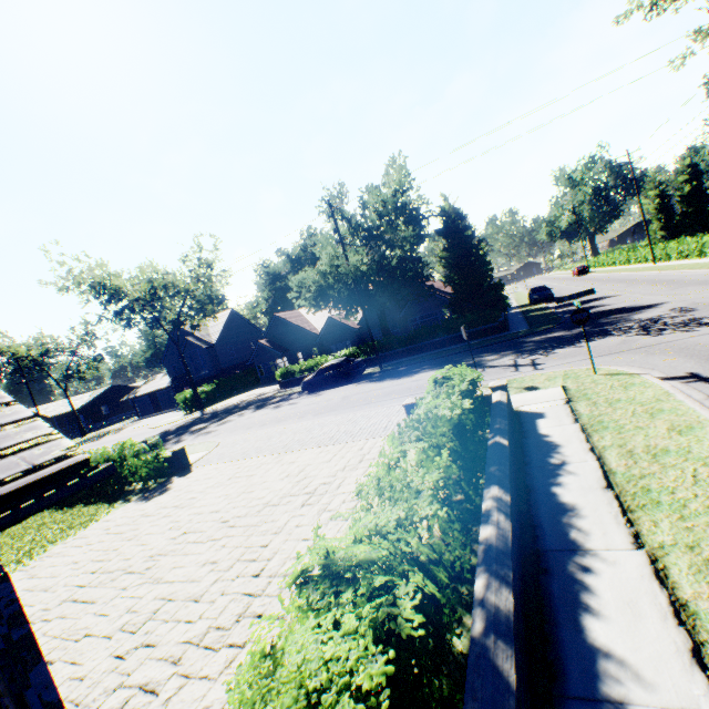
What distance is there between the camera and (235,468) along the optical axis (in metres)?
13.0

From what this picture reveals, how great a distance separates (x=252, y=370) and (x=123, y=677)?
43659 millimetres

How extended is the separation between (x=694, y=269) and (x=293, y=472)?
100 ft

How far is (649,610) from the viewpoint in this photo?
11.4ft

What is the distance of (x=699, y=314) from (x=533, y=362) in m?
6.37

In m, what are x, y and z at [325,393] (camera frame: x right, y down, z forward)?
(-1.89, 2.53, 22.83)

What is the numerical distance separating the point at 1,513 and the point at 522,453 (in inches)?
302

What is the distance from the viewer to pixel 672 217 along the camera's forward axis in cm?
5981

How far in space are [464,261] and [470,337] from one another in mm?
6190

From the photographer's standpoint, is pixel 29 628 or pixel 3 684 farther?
pixel 3 684

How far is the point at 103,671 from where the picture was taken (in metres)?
5.11

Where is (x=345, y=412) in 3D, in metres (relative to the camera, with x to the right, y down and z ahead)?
(-0.42, 2.62, 15.95)

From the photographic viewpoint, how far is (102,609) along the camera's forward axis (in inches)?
263

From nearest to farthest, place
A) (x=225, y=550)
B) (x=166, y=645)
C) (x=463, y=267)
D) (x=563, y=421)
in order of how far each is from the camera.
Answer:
(x=166, y=645) < (x=225, y=550) < (x=563, y=421) < (x=463, y=267)

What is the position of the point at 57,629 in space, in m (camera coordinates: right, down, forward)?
(-5.46, 5.05, 6.50)

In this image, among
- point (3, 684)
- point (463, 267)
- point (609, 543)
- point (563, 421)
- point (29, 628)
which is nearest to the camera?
point (29, 628)

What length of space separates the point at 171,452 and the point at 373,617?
50.3 ft

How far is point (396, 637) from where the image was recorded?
2.42 m

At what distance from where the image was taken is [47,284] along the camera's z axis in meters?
33.9

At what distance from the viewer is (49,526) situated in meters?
12.9

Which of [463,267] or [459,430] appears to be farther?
[463,267]

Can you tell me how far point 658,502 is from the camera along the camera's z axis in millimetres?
4820

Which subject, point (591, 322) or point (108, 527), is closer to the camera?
point (108, 527)
